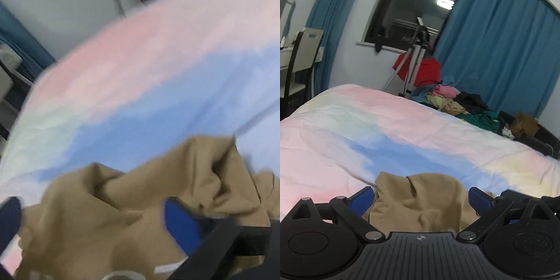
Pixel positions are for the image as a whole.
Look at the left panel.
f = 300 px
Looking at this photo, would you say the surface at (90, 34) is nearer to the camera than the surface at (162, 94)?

No

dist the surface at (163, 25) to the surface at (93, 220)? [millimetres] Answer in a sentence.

The distance separating the surface at (163, 25) and the surface at (93, 220) is roughly 405 mm.

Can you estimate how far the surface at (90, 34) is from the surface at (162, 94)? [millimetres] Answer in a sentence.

In the real scene, the surface at (162, 94) and the surface at (90, 34) are separated by 1544 mm, point to point.

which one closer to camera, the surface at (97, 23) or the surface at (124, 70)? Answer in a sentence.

Comparing how far the surface at (97, 23) and the surface at (124, 70) are from the camera, the nearer is the surface at (124, 70).

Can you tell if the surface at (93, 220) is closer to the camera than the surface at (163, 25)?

Yes

